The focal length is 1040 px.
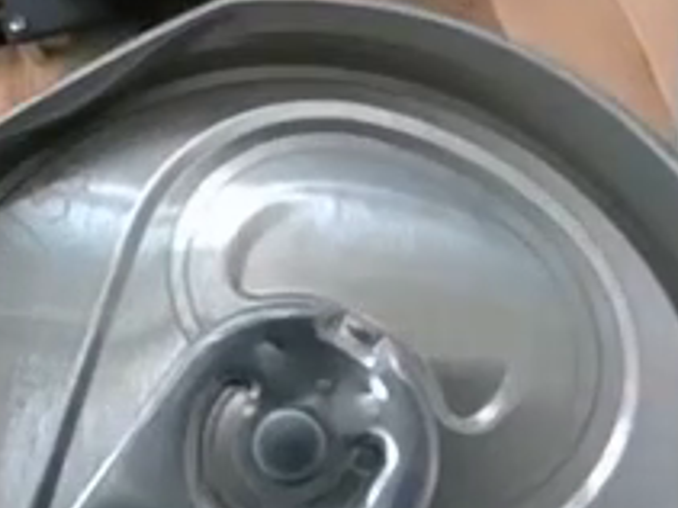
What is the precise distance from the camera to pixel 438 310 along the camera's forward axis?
7.6cm

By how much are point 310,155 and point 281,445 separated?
0.89 inches

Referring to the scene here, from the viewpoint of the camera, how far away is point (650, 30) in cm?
49.5

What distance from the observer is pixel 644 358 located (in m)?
0.077

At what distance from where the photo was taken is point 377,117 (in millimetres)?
81

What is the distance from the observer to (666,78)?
47.7 centimetres

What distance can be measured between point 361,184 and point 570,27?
0.446 metres

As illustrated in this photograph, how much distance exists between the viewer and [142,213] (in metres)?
0.077

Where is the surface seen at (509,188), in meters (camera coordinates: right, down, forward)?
(0.012, -0.005, 0.080)

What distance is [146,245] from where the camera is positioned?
3.00 inches

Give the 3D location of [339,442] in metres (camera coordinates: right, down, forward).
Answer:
(0.000, 0.012, 0.071)

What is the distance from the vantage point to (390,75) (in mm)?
83

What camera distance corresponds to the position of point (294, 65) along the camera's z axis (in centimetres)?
8.4

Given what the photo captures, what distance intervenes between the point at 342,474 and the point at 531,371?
16 mm

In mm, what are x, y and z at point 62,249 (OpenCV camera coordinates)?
(-21, 0, 77)

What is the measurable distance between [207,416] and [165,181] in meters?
0.019

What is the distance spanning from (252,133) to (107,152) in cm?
1.2
